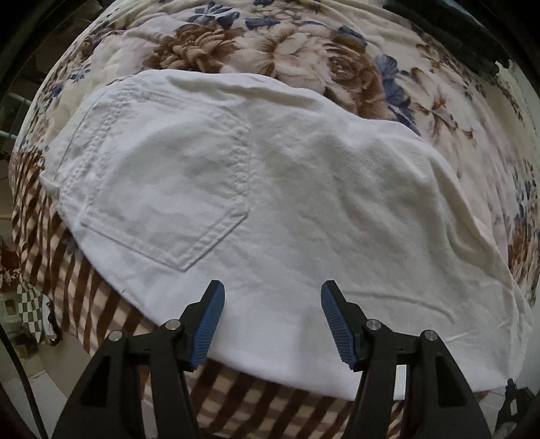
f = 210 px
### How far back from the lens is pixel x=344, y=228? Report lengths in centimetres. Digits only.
13.1

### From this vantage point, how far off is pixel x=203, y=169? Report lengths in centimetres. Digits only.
12.6

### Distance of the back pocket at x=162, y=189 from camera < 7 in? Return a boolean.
true

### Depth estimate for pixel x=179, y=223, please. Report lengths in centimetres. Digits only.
11.5

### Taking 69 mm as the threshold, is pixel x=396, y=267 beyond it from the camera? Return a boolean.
true

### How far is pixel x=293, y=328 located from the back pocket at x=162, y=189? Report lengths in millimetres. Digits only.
117

